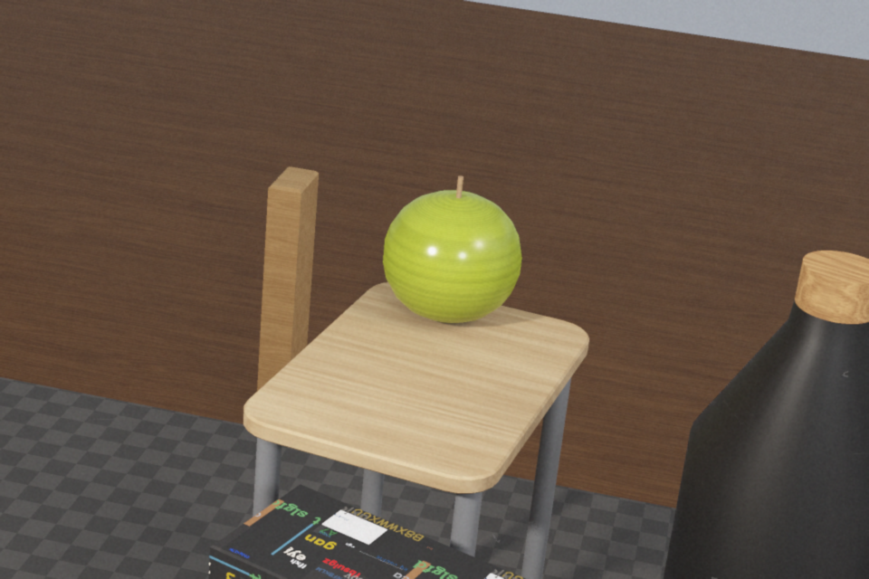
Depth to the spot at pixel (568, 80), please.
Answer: 166.3 in
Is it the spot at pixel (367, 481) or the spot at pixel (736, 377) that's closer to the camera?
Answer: The spot at pixel (736, 377)
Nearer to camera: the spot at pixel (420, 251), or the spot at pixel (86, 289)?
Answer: The spot at pixel (420, 251)
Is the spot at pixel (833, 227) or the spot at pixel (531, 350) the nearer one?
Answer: The spot at pixel (531, 350)
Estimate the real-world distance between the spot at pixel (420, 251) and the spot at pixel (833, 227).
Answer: 111.1 in
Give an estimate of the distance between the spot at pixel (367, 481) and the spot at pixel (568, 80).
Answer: 137.0 in
